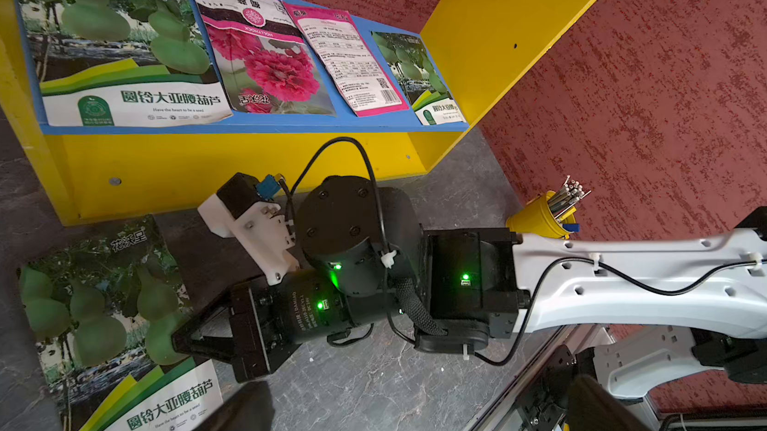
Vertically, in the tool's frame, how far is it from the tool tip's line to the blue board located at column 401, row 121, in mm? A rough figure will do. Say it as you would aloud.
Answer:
Four millimetres up.
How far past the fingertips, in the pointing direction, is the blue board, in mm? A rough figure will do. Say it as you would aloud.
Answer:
Three hundred eighty-six millimetres.
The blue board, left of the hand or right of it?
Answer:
Left.
